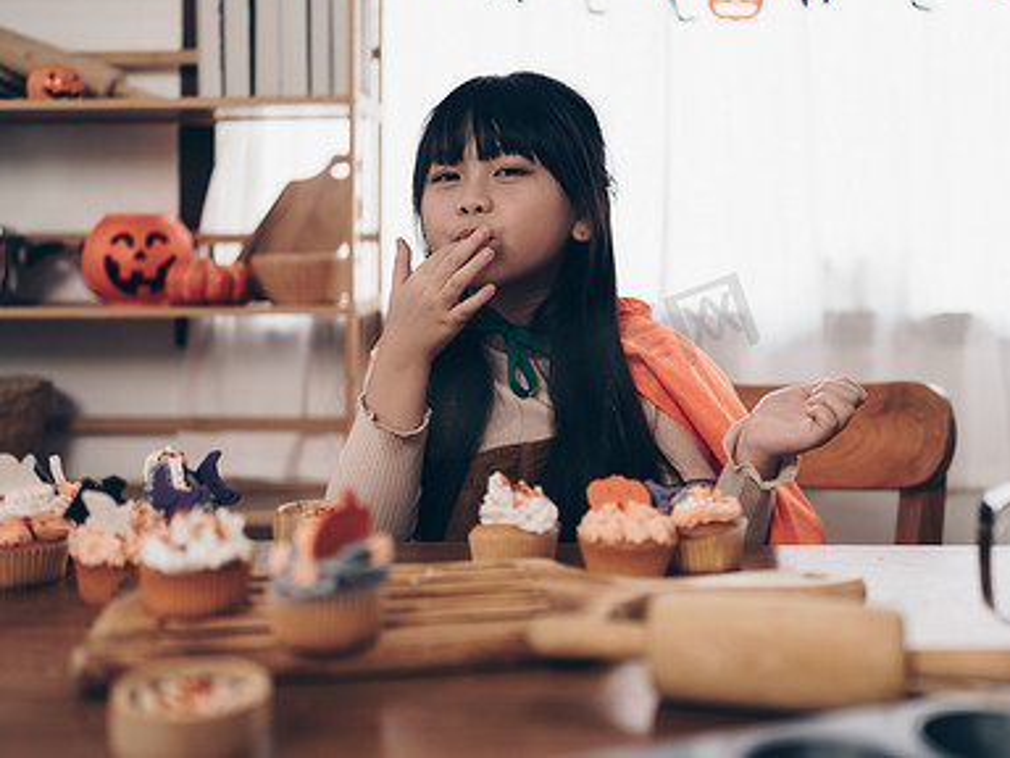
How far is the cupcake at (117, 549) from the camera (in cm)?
74.3
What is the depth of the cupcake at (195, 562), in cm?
62.8
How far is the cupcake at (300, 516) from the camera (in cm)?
87.5
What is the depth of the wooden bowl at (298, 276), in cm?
215.0
